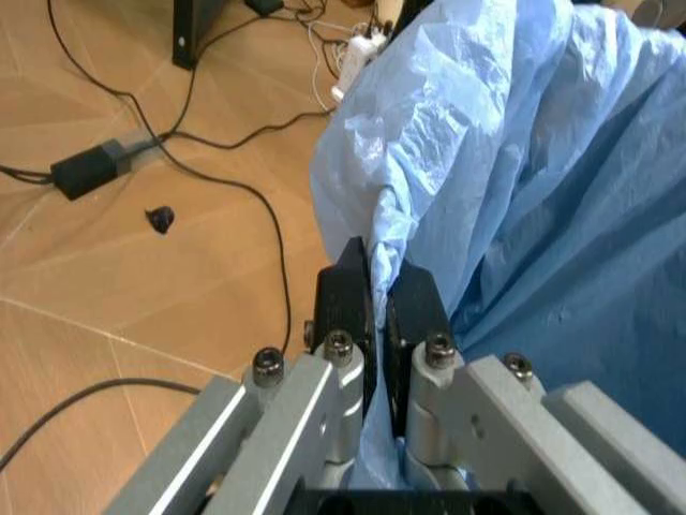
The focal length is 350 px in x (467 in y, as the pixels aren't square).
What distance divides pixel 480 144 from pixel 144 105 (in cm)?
93.0

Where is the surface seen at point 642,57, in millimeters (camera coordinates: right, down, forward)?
(123, -61, 140)

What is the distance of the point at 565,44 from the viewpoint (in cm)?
13.6

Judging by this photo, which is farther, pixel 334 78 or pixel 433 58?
pixel 334 78

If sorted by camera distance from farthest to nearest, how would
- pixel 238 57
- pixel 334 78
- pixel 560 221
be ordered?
pixel 334 78
pixel 238 57
pixel 560 221

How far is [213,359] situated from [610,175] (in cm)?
56.4

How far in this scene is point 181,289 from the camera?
62.7 cm

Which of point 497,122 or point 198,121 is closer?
point 497,122

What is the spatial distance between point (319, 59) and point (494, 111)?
130.2 cm

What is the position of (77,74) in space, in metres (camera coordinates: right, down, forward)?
(-0.629, -0.329, 0.817)

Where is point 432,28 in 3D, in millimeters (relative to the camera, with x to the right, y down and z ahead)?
(32, -61, 122)

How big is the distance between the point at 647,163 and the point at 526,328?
78mm

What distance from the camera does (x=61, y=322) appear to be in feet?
1.733

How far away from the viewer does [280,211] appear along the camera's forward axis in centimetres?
81.6

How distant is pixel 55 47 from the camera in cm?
83.7

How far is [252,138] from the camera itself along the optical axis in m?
0.921

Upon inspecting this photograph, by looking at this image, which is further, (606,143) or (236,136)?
(236,136)

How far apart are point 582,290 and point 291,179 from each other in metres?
0.777

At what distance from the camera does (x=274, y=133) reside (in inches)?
38.06

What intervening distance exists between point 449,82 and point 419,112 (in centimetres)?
1.6

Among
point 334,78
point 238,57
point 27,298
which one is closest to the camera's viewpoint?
point 27,298

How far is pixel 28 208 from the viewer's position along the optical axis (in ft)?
1.981

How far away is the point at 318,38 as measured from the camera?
1400 millimetres
